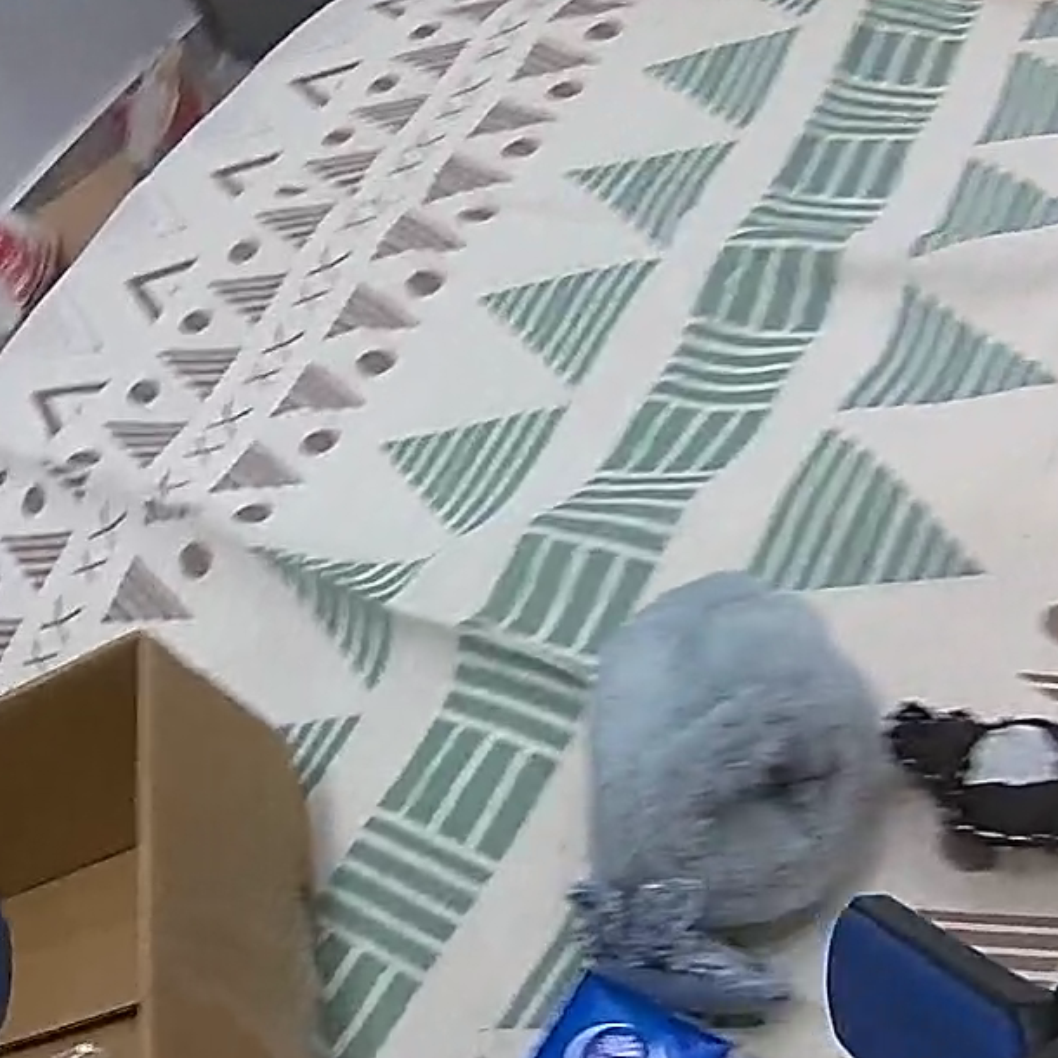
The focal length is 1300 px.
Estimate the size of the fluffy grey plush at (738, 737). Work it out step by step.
True size ≈ 9.2 cm
Endpoints: (738, 573), (738, 928)
Size in pixels = 928 − 573 = 355 px
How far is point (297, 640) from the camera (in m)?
0.482
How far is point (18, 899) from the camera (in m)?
0.473
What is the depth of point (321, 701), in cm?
46.7
